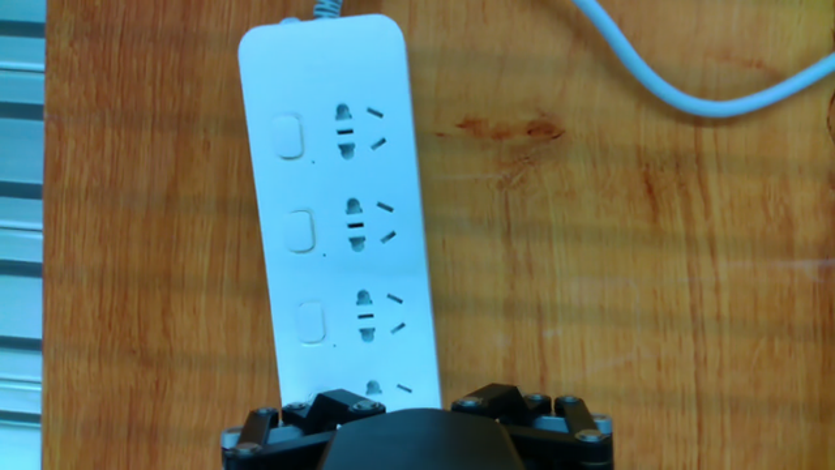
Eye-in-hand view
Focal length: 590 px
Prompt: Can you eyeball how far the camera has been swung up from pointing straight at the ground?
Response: 5 degrees.

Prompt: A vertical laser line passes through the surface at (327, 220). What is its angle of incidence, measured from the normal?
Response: 0 degrees.

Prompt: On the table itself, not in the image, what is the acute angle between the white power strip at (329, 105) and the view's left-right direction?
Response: 84 degrees.

